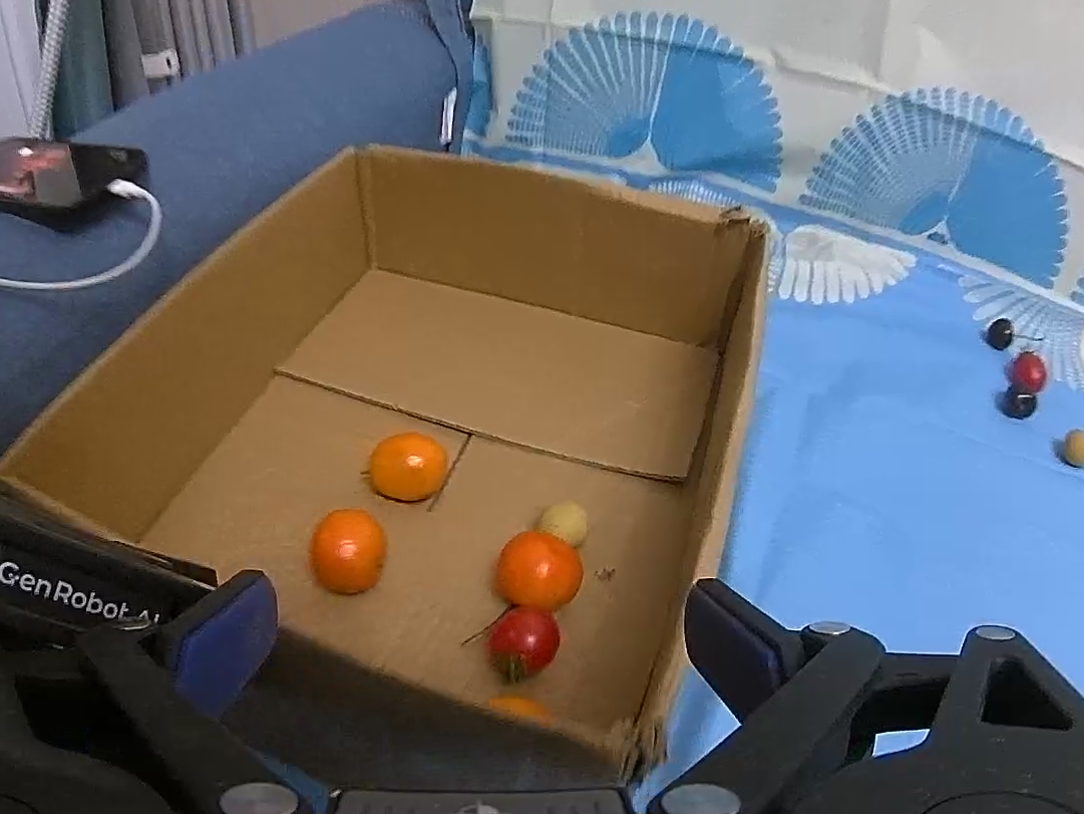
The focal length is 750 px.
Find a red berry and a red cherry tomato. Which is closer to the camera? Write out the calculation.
Red berry: pixel (1026, 372), depth ~ 47.5 cm
Red cherry tomato: pixel (524, 639), depth ~ 30.1 cm
Comparison: 30.1 < 47.5
Answer: red cherry tomato
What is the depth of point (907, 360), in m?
0.511
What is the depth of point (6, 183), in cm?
39.3
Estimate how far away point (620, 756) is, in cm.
19.7
